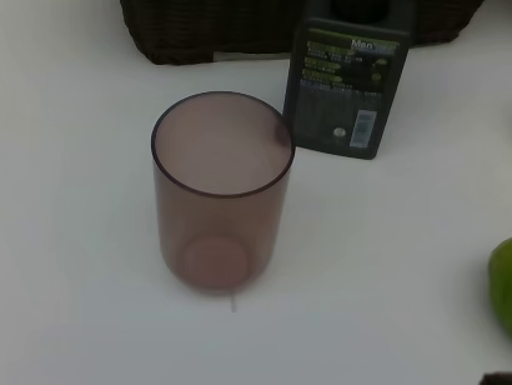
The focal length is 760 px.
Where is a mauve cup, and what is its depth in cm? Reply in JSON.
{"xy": [222, 146], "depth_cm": 38.9}
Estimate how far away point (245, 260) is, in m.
0.394
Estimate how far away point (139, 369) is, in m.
0.390
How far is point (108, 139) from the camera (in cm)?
48.6
